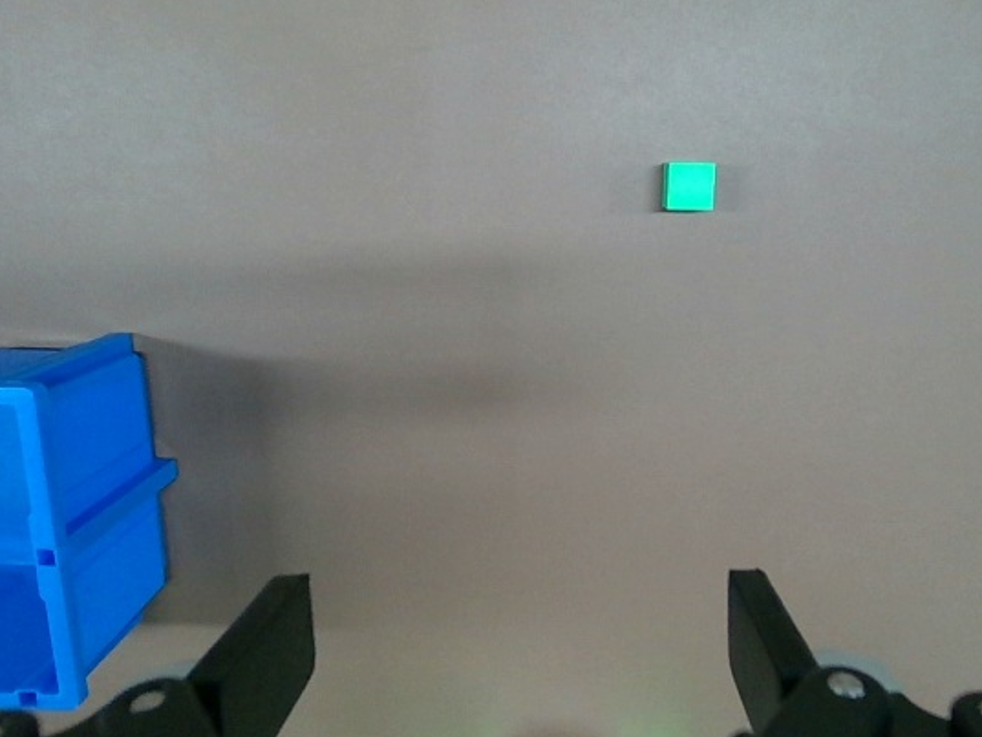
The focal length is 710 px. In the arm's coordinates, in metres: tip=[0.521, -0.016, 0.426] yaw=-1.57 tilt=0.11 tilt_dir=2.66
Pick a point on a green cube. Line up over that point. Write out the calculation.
Green cube: at (692, 181)
Spot straight below the gripper: (575, 288)
Offset right in the image: about 0.091 m
Offset up in the image: about 0.085 m
Image right, in the arm's axes = (cos(yaw), sin(yaw)) = (cos(-1.57), sin(-1.57)) = (0.001, -1.000)
Image up, in the arm's axes = (-sin(yaw), cos(yaw)) = (1.000, 0.001)
Move = offset right * image right + offset up * image up = 0.091 * (0.001, -1.000) + 0.085 * (1.000, 0.001) = (0.085, -0.091) m
Goal = tip + move = (0.521, -0.016) + (0.085, -0.091) = (0.606, -0.107) m
Length of the move = sqrt(0.085^2 + (-0.091)^2) = 0.125 m
Lined up already (within 0.02 m)? 0.125 >= 0.02, so no
